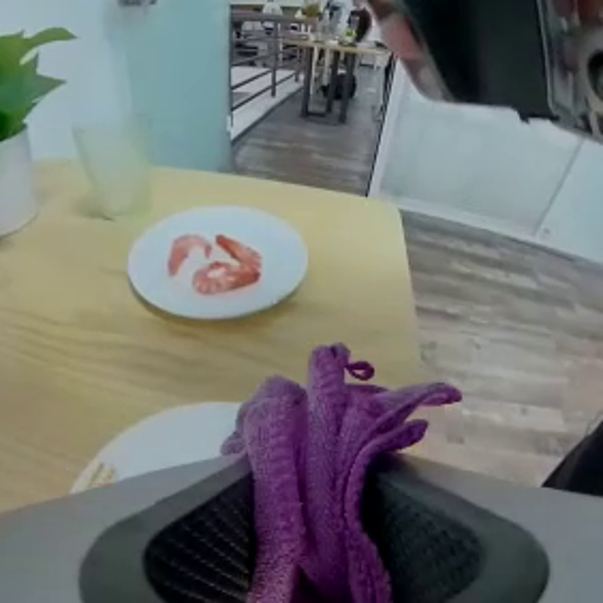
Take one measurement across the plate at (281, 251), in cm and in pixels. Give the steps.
Real size ≈ 14.9 cm
Edges: (129, 263), (306, 263)
Apparent size = 306 - 129 = 177 px
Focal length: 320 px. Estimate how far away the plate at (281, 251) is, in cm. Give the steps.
Distance = focal length · real size / apparent size = 320 · 14.9 / 177 = 26.9 cm
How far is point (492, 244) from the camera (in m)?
1.752
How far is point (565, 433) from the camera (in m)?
0.927
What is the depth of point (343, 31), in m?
2.958
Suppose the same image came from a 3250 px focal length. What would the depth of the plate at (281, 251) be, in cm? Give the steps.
Distance = focal length · real size / apparent size = 3250 · 14.9 / 177 = 273.6 cm
